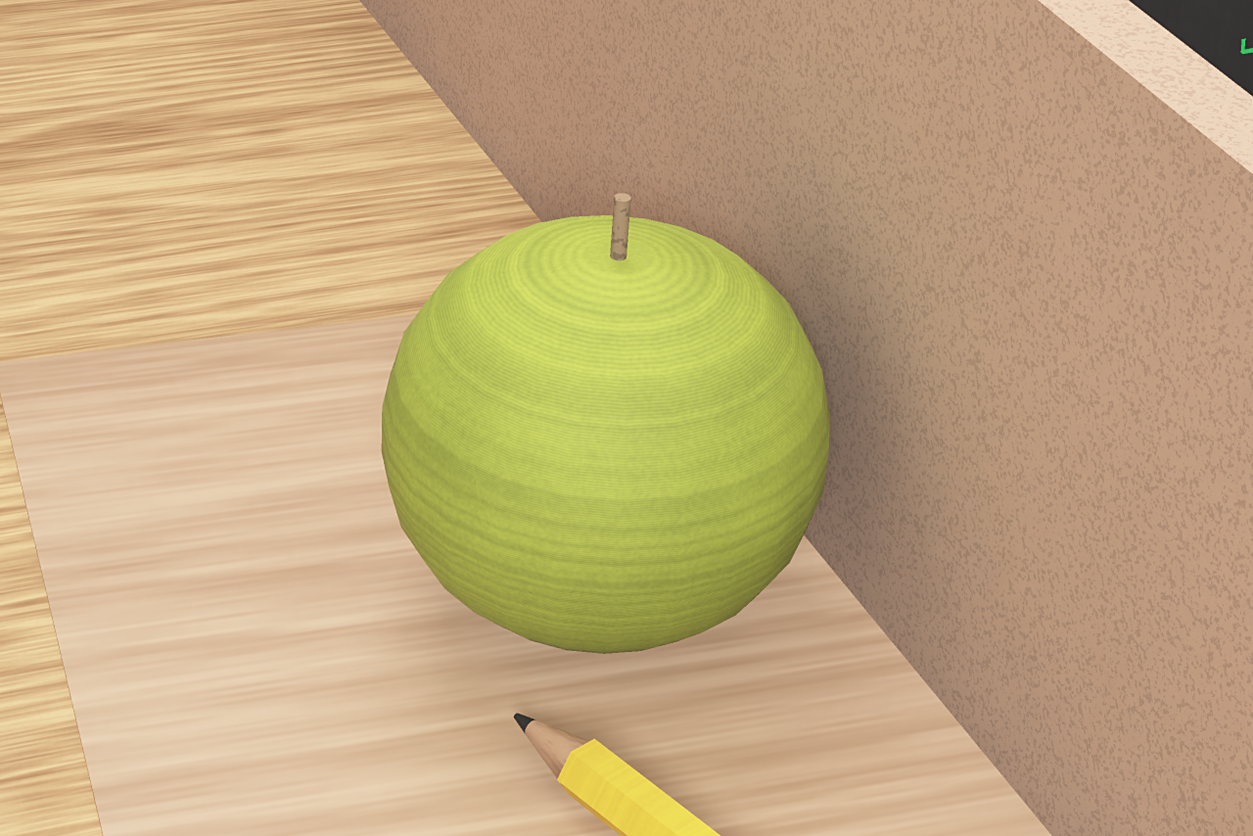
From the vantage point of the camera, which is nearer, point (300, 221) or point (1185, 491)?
point (1185, 491)

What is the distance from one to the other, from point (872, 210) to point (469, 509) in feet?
0.254

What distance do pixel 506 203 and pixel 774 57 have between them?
0.122 meters

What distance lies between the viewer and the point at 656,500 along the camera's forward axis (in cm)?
40.9

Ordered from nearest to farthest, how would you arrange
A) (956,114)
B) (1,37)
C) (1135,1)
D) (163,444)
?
(956,114), (163,444), (1135,1), (1,37)

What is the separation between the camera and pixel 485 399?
0.412 metres

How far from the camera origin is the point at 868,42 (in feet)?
1.388

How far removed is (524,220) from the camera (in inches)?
21.98

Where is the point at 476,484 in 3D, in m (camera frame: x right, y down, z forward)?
(-0.022, 0.010, 0.413)

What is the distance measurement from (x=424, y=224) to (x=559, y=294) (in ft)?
0.468

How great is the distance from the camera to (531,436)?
409 millimetres

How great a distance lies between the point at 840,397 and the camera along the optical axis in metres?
0.454

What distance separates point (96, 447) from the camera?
48.5 cm

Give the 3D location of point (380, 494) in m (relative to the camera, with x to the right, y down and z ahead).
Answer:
(-0.042, 0.013, 0.479)

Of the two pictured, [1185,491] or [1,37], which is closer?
[1185,491]

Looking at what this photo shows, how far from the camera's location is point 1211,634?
1.214 feet

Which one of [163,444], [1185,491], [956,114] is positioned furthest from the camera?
[163,444]

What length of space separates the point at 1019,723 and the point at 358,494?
12.3 centimetres

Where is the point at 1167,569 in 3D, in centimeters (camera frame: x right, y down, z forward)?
(7.2, 2.0, 37.6)

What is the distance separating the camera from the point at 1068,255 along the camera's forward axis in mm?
384

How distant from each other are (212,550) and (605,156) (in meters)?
0.112

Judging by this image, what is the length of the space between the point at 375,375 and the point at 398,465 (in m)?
0.083

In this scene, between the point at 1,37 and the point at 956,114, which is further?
the point at 1,37
